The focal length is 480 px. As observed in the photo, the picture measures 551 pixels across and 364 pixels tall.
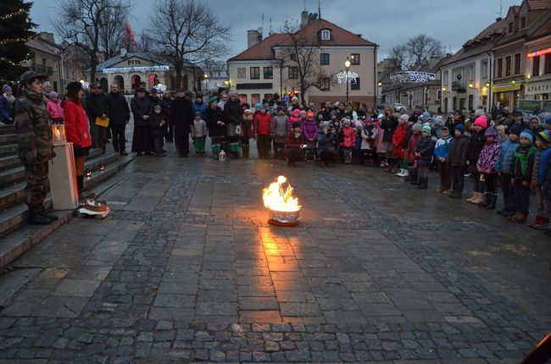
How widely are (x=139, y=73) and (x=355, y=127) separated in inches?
2283

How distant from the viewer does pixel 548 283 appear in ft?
19.2

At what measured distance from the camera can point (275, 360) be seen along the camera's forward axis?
3.84 m

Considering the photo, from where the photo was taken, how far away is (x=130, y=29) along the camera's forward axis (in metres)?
74.6

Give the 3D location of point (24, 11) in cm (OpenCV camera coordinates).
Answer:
(-966, -656, 1862)

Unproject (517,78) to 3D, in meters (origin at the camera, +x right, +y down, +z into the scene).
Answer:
(21.80, -9.35, 43.66)

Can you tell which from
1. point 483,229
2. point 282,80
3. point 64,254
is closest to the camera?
point 64,254

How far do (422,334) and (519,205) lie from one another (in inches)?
225

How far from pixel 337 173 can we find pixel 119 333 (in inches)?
405

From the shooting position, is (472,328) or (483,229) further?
(483,229)

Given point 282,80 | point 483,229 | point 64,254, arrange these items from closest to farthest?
point 64,254 → point 483,229 → point 282,80

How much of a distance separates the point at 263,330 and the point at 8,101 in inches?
470

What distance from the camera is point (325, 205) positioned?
384 inches

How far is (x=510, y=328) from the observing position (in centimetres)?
457

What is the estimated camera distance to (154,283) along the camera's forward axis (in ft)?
17.1

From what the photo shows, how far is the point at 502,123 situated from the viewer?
47.3 ft

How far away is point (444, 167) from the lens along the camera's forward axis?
11.6 metres

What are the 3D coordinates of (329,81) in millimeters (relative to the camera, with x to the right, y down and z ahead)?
(6512, -12152, 58625)

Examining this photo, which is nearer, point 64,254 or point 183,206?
point 64,254

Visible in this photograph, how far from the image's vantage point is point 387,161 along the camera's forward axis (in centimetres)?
1532

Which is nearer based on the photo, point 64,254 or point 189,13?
point 64,254

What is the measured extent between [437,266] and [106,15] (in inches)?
1982

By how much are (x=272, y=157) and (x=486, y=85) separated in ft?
136
